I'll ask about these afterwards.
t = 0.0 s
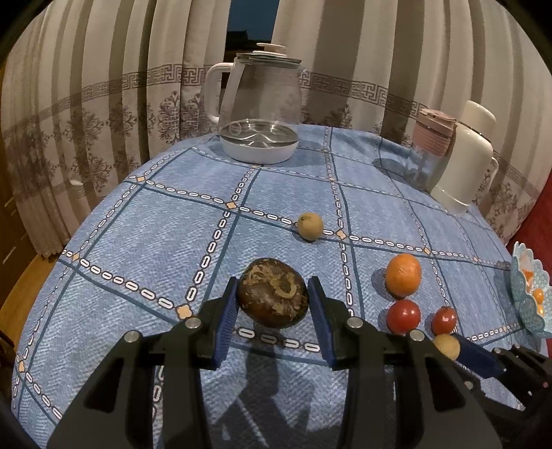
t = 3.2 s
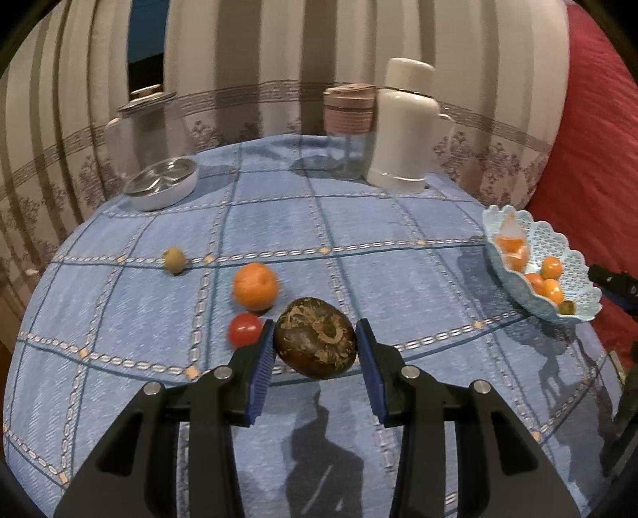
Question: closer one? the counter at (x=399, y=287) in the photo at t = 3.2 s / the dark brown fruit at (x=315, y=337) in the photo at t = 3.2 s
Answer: the dark brown fruit

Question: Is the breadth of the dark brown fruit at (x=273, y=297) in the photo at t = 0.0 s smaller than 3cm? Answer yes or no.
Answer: no

